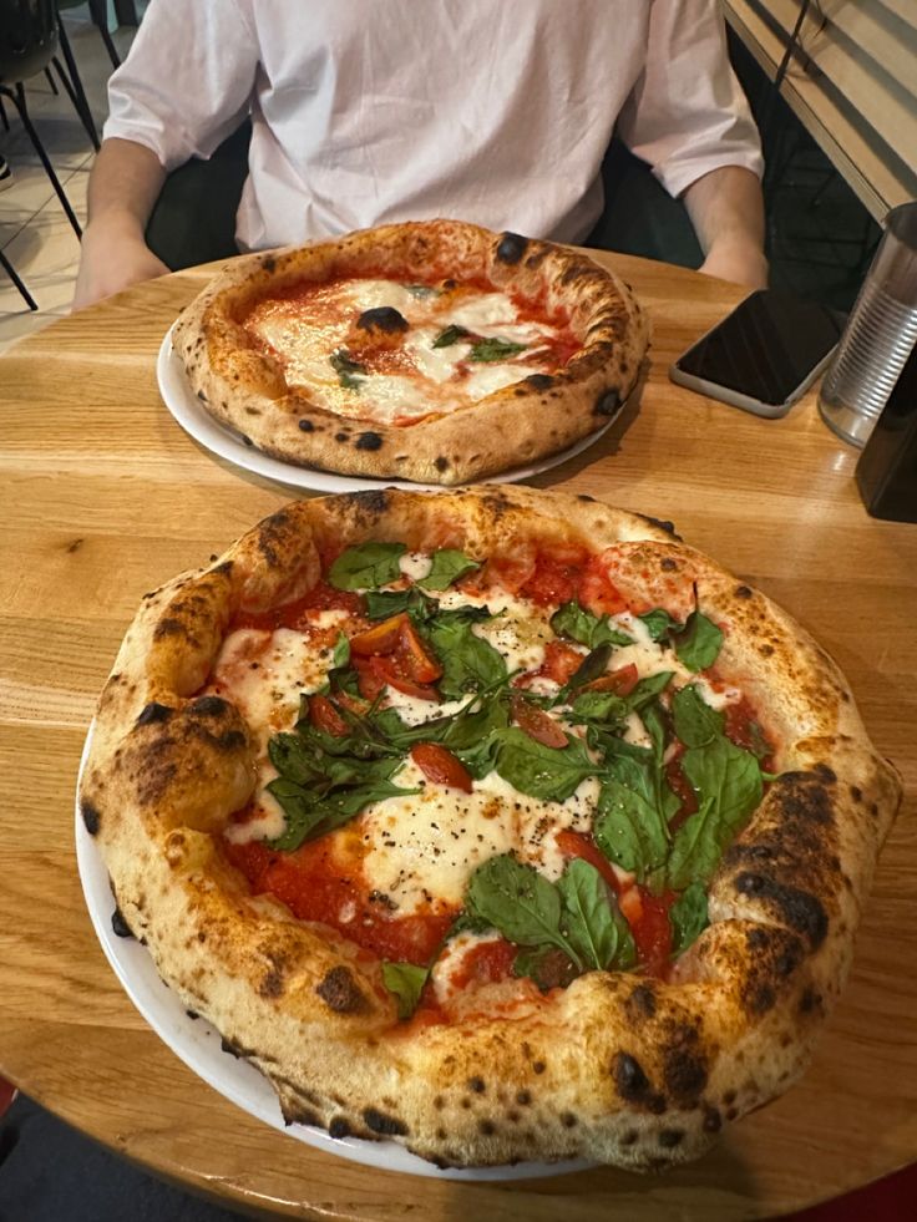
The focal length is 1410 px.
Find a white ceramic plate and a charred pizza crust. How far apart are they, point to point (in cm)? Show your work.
White ceramic plate: at (229, 1066), depth: about 51.4 cm
Charred pizza crust: at (573, 1035), depth: about 50.5 cm
Difference across the image: about 12.5 cm
Depth difference = 51.4 - 50.5 = 0.9 cm
Straight-line distance = sqrt(difference across the image^2 + depth difference^2) = sqrt(12.5^2 + 0.9^2) = 12.5 cm
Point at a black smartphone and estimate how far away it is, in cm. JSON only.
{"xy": [763, 353], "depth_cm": 90.7}
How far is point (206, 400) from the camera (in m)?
0.813
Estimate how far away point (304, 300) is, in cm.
94.0
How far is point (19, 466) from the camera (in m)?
0.816
